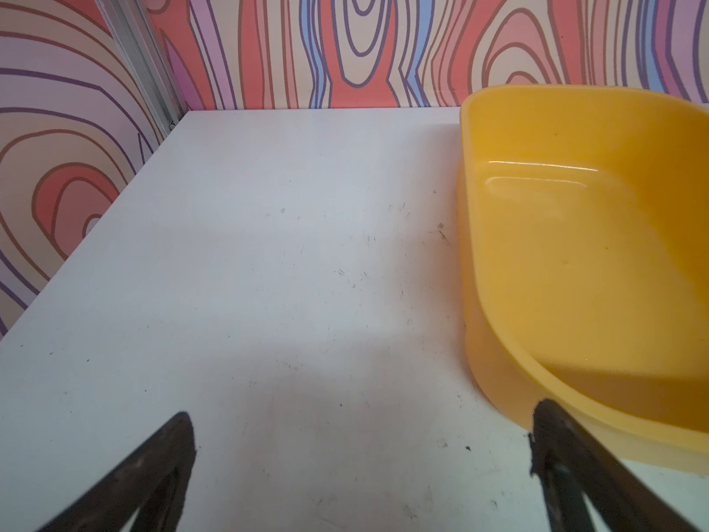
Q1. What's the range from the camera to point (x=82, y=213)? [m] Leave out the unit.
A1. 0.306

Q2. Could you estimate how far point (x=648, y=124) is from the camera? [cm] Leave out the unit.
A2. 23.6

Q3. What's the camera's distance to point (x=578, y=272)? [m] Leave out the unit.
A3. 0.211

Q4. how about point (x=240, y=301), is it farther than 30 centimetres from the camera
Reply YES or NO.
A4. NO

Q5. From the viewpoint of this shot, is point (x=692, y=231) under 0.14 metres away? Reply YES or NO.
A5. NO

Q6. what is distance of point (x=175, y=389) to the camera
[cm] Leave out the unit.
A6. 17.2

